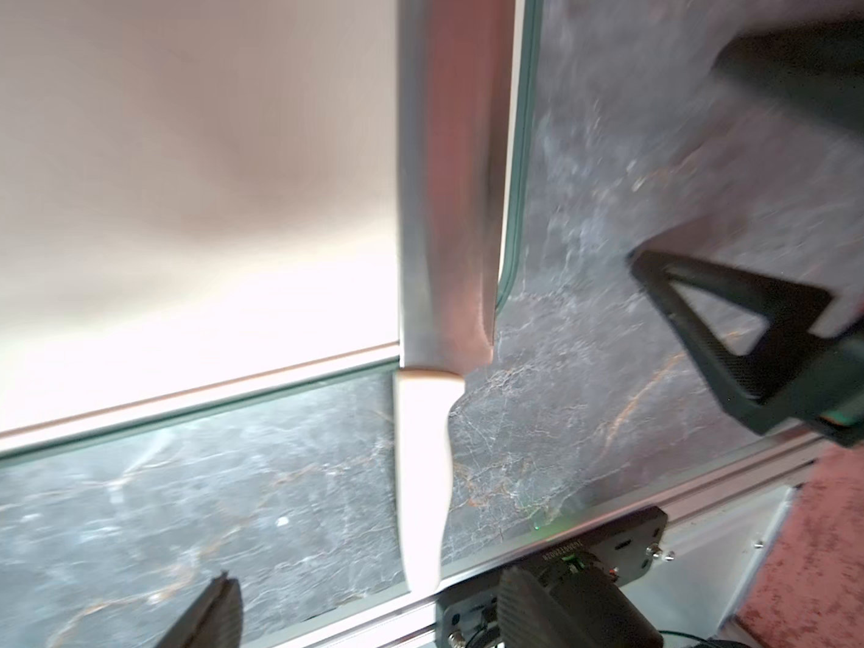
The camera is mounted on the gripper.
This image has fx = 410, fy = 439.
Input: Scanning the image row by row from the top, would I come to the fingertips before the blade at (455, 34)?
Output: No.
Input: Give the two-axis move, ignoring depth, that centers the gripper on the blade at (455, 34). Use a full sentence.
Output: Pointing the fingers straight at the blade at (455, 34) calls for a shift of 0.028 m right and 0.118 m up.
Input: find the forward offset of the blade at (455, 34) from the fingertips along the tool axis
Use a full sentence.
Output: The gripper's remaining advance to be level with the blade at (455, 34) is 0.106 m.
